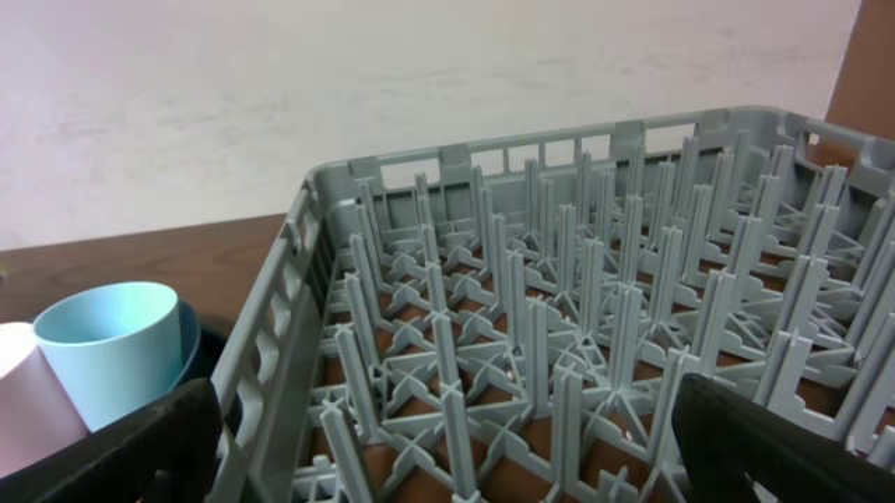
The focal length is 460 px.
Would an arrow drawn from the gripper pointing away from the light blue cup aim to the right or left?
right
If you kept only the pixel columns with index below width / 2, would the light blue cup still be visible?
yes
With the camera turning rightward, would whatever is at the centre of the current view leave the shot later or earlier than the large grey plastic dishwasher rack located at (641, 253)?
earlier
